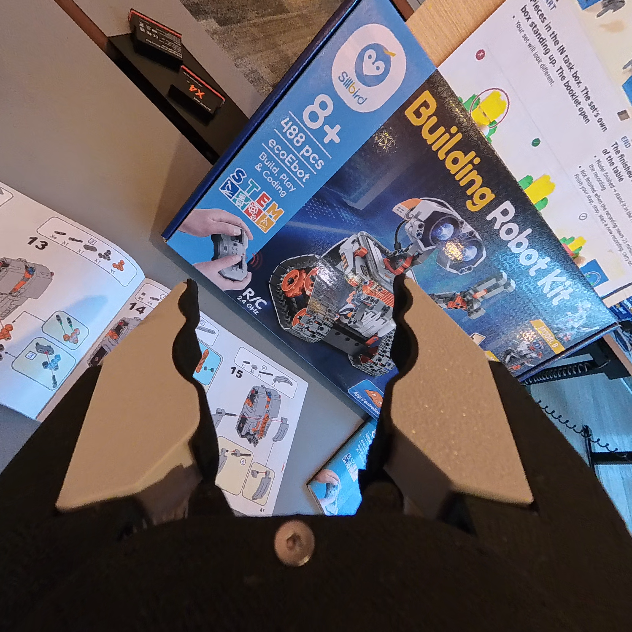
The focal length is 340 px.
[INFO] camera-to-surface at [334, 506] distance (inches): 12.5
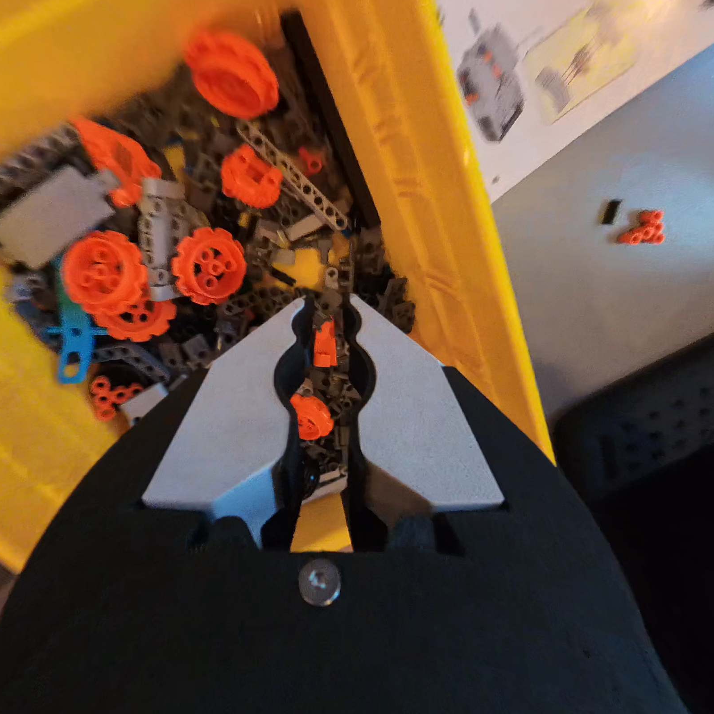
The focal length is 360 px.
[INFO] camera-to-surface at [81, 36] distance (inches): 4.0
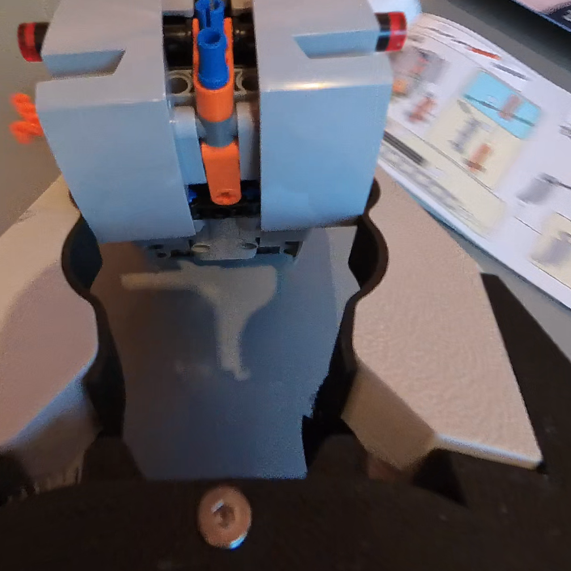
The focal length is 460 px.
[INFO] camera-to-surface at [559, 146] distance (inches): 9.4
